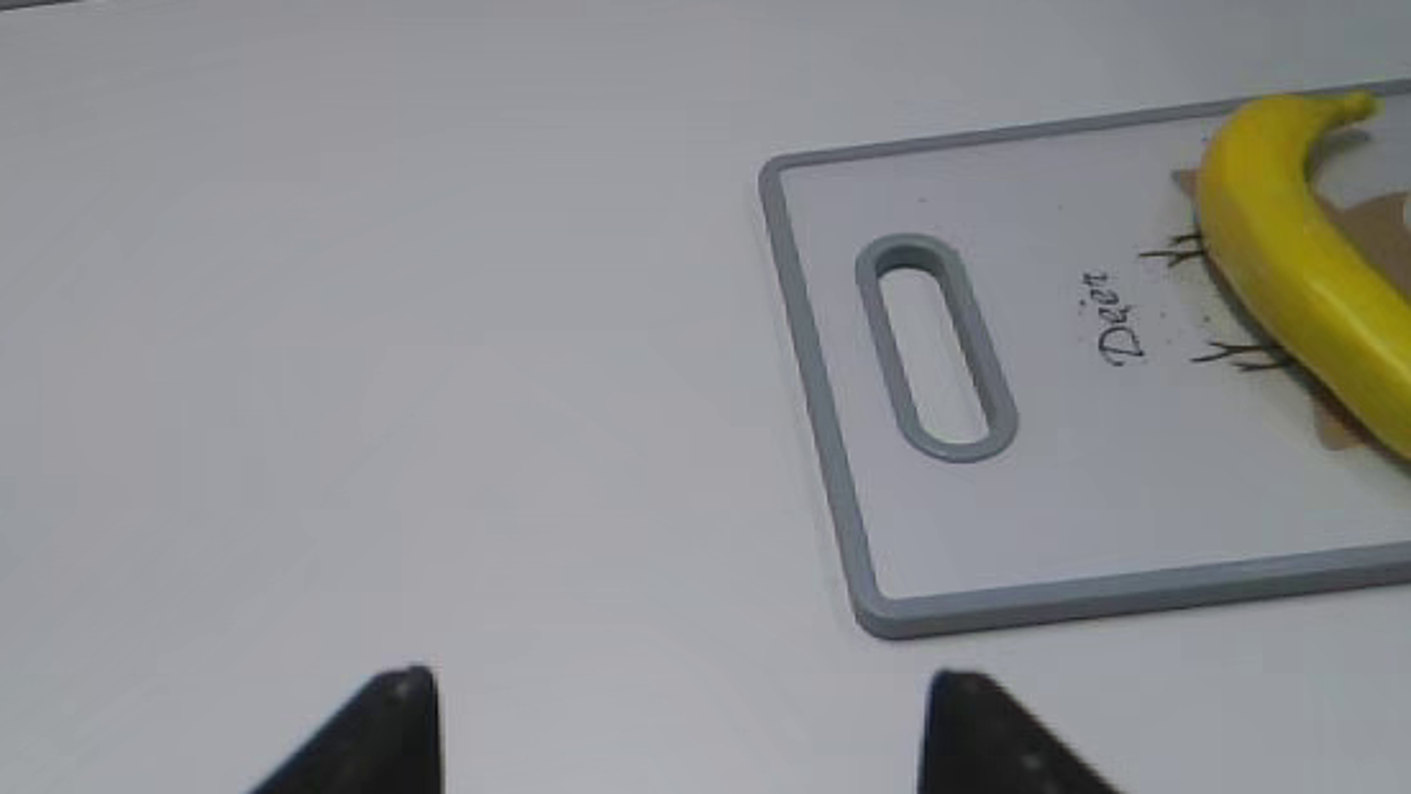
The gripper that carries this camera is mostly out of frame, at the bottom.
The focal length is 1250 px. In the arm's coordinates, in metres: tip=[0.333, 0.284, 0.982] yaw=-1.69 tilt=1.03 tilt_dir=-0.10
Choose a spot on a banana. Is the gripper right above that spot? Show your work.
Banana: at (1289, 262)
Going straight down, the gripper lands: below the image
Error right in the image ≈ 0.200 m
Error up in the image ≈ 0.258 m
Image right, in the arm's axes = (cos(yaw), sin(yaw)) = (cos(-1.69), sin(-1.69)) = (-0.119, -0.993)
Image up, in the arm's axes = (-sin(yaw), cos(yaw)) = (0.993, -0.119)
Move = error right × image right + error up × image up = 0.200 × (-0.119, -0.993) + 0.258 × (0.993, -0.119) = (0.232, -0.229) m
Target = tip + move = (0.333, 0.284) + (0.232, -0.229) = (0.565, 0.055) m
Distance to move = √(0.232² + (-0.229)²) = 0.326 m
Lined up (within 0.02 m)? 0.326 ≥ 0.02, so no
